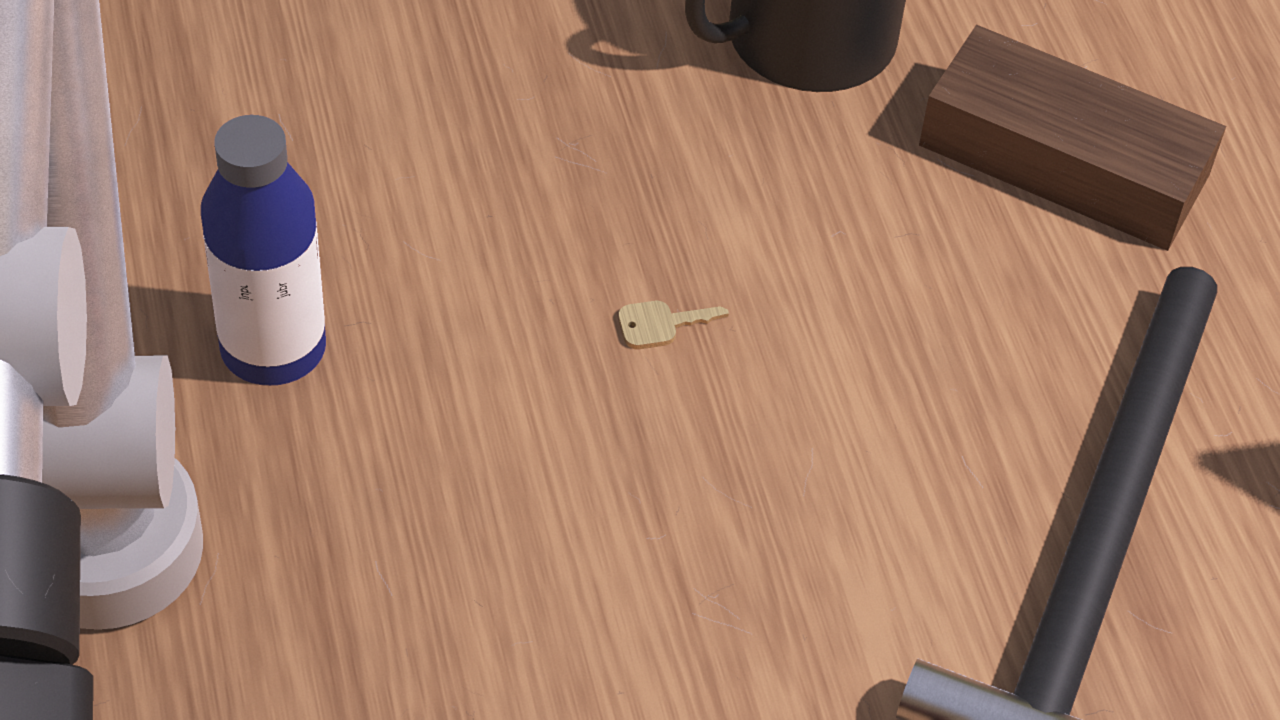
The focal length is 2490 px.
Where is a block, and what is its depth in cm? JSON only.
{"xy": [1071, 136], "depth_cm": 122.2}
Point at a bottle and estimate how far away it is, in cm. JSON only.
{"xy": [262, 256], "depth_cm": 107.8}
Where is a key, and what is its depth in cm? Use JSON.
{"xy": [659, 322], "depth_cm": 118.1}
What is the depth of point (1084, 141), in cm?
122.0
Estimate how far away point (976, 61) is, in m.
1.25
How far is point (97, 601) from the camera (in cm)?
104.7
